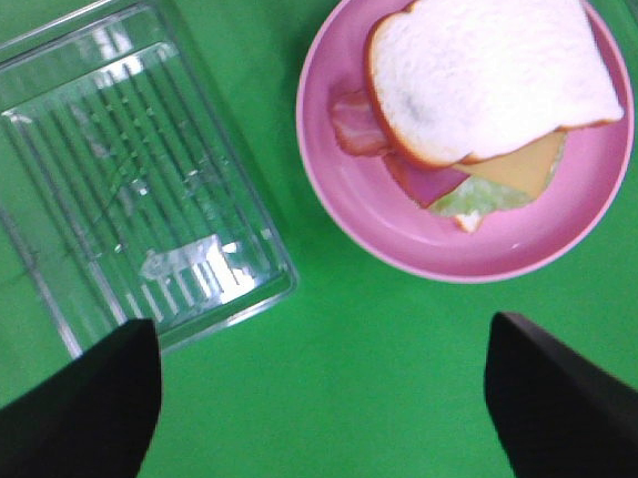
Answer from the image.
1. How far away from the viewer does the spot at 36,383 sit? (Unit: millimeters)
359 mm
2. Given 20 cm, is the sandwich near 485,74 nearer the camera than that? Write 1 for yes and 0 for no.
0
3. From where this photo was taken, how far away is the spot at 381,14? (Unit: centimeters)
34.1 cm
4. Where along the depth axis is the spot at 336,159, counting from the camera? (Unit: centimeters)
35.2 cm
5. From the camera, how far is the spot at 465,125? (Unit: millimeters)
304 mm
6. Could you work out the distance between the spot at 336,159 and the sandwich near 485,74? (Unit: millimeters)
103 mm
